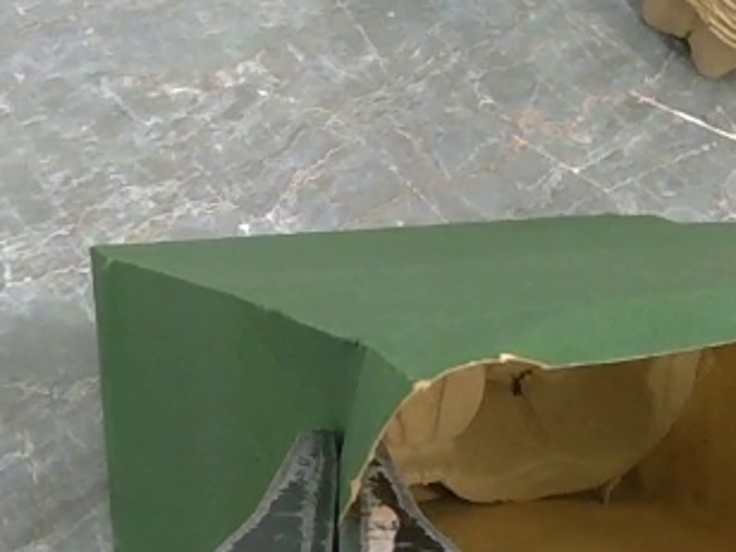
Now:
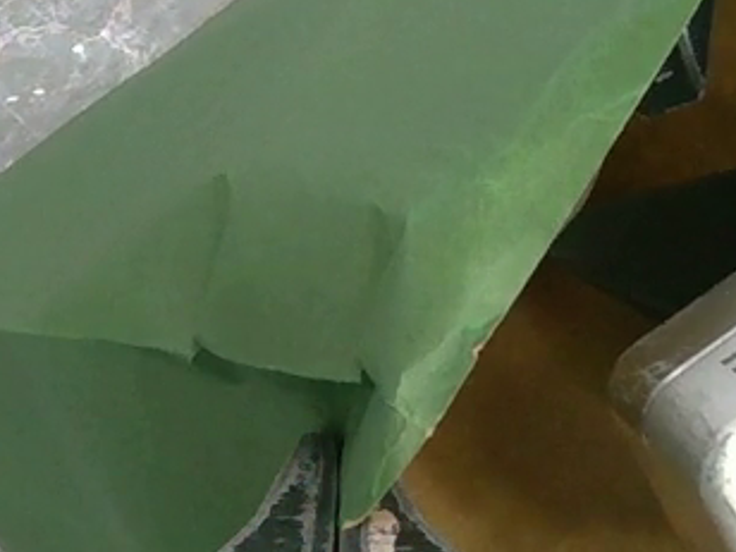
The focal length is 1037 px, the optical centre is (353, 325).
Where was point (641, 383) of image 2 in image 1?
moved
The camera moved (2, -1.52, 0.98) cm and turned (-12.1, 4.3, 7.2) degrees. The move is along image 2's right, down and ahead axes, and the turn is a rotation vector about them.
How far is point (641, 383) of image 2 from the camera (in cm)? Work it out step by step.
In image 1: it moved, so can't triangulate
Depth ≈ 12.8 cm
